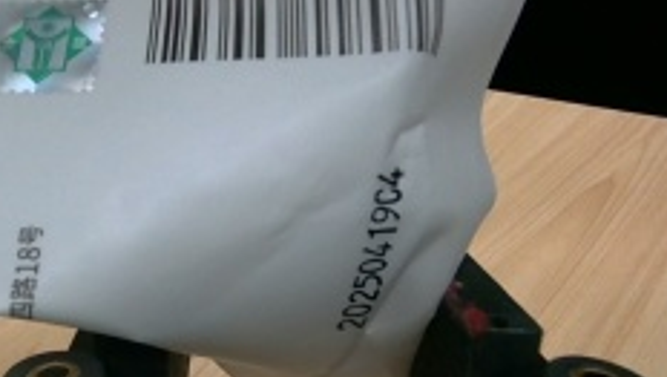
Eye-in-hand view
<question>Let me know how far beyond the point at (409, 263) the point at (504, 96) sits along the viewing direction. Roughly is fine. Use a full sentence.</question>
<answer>The point at (504, 96) sits deeper in the scene than the point at (409, 263), by 14 inches.</answer>
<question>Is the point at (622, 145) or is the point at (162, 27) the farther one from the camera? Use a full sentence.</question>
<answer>From the camera's viewpoint, the farther of the point at (622, 145) and the point at (162, 27) is the point at (622, 145).</answer>
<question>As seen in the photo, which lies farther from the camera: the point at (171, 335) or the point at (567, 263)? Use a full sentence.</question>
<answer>Seen from the camera, of the point at (171, 335) and the point at (567, 263) the further one is the point at (567, 263).</answer>
